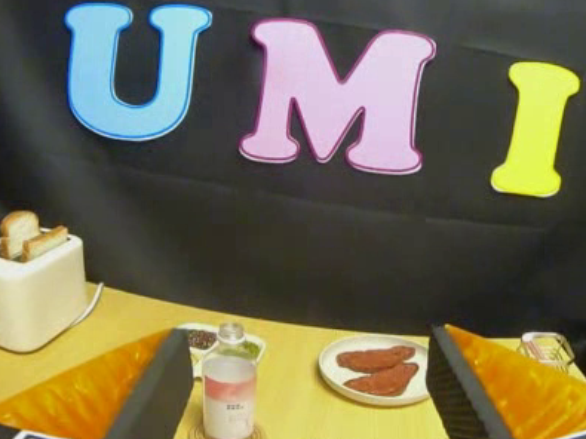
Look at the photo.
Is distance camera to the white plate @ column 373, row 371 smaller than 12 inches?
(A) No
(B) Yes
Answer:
(A) No
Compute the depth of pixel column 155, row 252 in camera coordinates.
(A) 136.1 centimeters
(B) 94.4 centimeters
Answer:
(B) 94.4 centimeters
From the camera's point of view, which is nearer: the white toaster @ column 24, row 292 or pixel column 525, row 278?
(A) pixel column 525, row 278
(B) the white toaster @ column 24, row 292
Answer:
(B) the white toaster @ column 24, row 292
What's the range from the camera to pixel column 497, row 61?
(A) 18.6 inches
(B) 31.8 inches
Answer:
(B) 31.8 inches
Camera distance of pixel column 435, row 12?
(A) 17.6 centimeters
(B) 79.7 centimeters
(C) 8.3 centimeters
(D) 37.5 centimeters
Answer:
(B) 79.7 centimeters
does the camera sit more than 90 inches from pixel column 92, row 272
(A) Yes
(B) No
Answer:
(B) No
